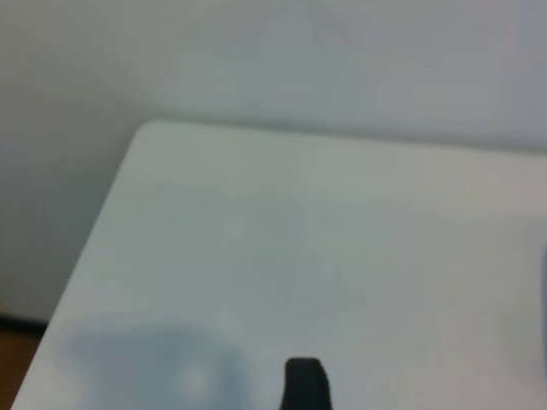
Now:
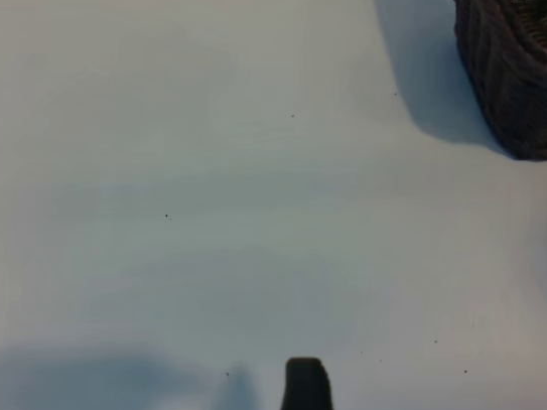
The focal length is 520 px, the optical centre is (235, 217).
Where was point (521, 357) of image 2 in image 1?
out of view
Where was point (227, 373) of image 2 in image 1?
out of view
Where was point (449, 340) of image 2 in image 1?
out of view
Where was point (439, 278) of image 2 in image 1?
out of view
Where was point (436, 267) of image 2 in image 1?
out of view
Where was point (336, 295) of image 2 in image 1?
out of view
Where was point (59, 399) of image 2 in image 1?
out of view
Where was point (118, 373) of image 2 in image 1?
out of view
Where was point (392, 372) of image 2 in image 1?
out of view
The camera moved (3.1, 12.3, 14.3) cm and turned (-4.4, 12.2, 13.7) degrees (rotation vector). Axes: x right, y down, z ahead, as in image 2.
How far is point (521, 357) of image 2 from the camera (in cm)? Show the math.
In image 1: out of view, so can't triangulate
Depth by eye ≈ 27.9 cm
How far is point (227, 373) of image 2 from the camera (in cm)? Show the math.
In image 1: out of view, so can't triangulate
Depth by eye ≈ 27.5 cm
